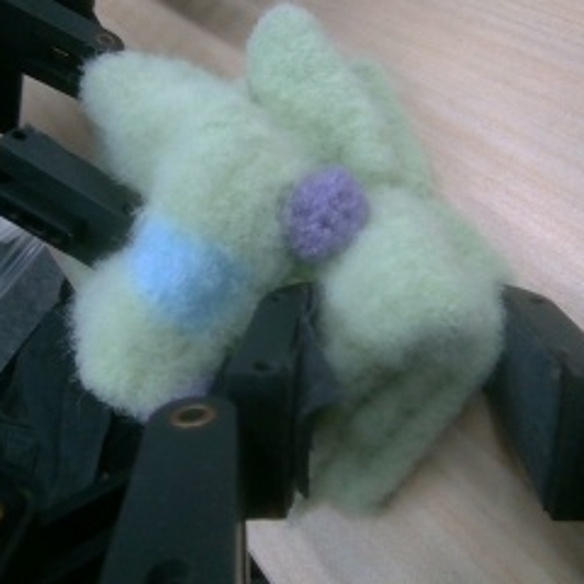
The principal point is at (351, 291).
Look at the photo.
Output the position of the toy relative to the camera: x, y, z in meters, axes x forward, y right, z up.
(0.090, -0.014, 0.022)
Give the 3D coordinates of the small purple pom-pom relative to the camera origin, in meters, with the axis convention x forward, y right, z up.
(0.088, -0.004, 0.014)
